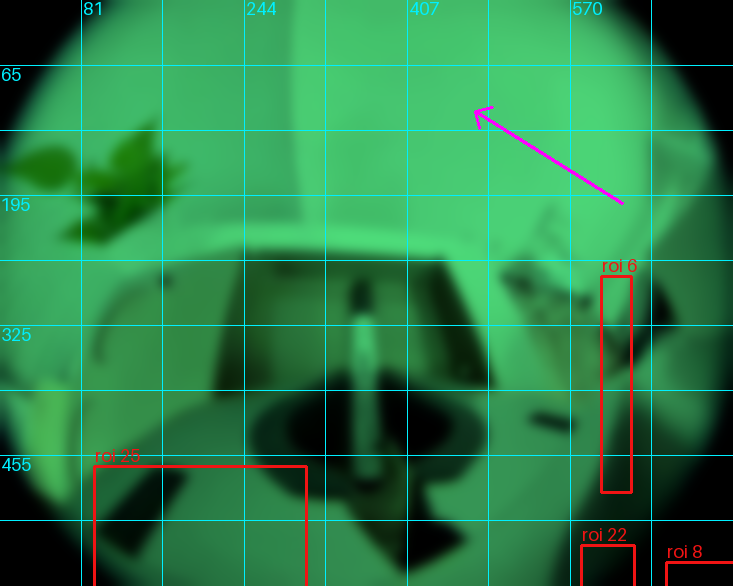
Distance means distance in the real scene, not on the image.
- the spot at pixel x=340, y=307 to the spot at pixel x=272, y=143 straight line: 31 inches
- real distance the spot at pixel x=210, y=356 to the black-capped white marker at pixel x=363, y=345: 4 inches
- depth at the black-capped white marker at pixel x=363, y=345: 5 inches
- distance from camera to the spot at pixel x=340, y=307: 6 inches
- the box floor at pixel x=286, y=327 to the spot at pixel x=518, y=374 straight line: 8 inches
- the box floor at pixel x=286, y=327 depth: 5 inches
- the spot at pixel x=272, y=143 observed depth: 20 inches
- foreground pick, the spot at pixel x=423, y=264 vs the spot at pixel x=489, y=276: the spot at pixel x=423, y=264
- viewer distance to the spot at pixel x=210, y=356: 3 inches
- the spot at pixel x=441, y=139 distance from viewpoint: 26 inches
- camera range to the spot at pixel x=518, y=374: 4 inches
